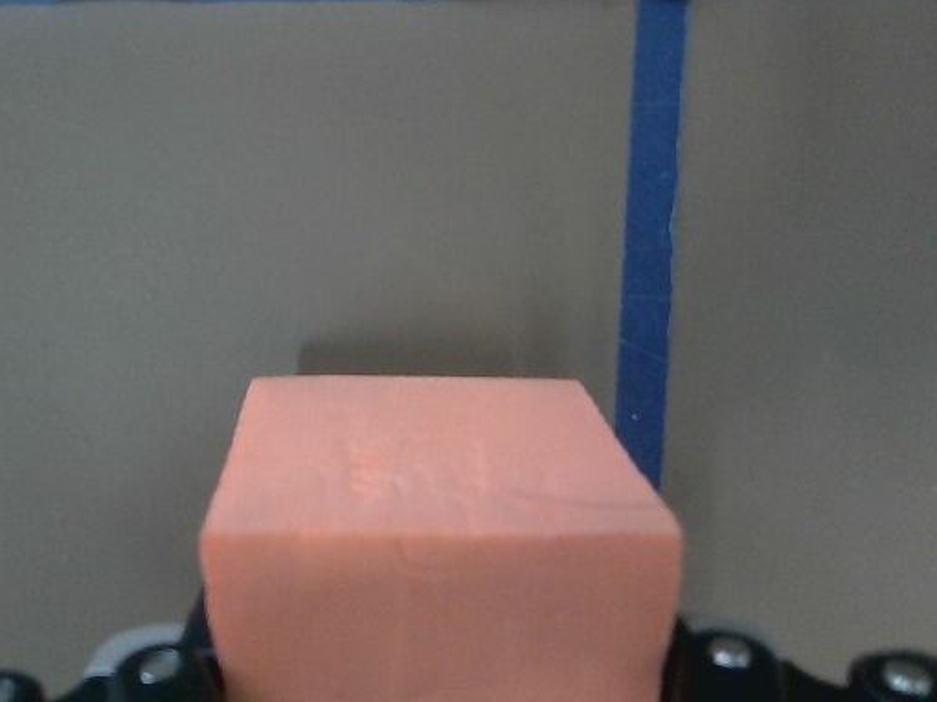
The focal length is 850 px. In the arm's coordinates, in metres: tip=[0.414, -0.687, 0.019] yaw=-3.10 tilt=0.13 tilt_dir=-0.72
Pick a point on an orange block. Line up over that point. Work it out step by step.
Orange block: pixel (419, 537)
Going straight down, the gripper lands at: (416, 571)
Gap right in the picture ≈ 0.003 m
Gap up in the picture ≈ 0.022 m
Picture right, in the arm's axes = (cos(yaw), sin(yaw)) = (cos(-3.10), sin(-3.10)) = (-0.999, -0.042)
Picture up, in the arm's axes = (-sin(yaw), cos(yaw)) = (0.042, -0.999)
Move = gap right × picture right + gap up × picture up = 0.003 × (-0.999, -0.042) + 0.022 × (0.042, -0.999) = (-0.002, -0.022) m
Target = tip + move = (0.414, -0.687) + (-0.002, -0.022) = (0.412, -0.709) m
Length of the move = √((-0.002)² + (-0.022)²) = 0.022 m
Lined up before moving (within 0.02 m)? 0.022 ≥ 0.02, so no
